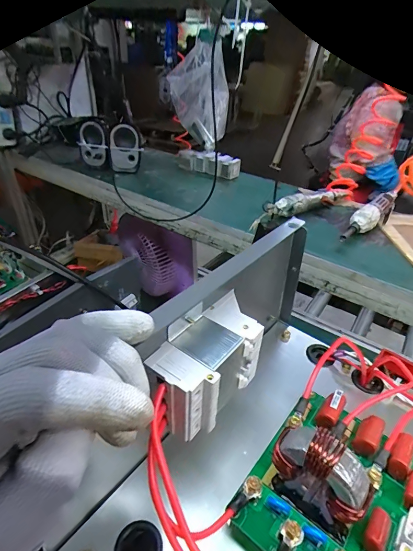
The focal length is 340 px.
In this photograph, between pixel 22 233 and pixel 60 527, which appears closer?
pixel 60 527

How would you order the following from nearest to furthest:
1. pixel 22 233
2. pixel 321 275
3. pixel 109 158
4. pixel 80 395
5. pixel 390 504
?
pixel 80 395 → pixel 390 504 → pixel 321 275 → pixel 109 158 → pixel 22 233

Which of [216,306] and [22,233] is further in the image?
[22,233]

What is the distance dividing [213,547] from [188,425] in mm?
103

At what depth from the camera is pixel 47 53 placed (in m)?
0.845

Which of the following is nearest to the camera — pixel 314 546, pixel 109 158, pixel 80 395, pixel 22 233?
pixel 80 395

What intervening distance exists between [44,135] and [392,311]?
3.360 ft

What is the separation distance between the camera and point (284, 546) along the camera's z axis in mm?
193

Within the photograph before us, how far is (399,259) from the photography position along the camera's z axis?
0.588m

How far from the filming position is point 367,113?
139.7 cm

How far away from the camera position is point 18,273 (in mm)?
748

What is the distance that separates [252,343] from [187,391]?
0.060m

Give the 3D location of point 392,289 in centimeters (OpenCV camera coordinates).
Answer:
(28.8, 2.1, 52.1)

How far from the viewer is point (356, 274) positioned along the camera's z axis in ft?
1.771

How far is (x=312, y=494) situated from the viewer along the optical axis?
0.211m

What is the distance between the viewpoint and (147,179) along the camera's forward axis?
895 mm

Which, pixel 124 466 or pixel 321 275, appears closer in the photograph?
pixel 124 466

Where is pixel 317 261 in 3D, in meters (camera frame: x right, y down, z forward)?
(0.182, -0.024, 0.553)

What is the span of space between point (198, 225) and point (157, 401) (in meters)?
0.531

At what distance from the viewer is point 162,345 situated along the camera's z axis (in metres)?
0.217

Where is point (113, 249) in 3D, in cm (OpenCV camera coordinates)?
(-35.2, -9.8, 128.0)

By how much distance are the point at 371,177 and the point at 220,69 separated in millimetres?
924

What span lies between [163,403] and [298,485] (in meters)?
0.101
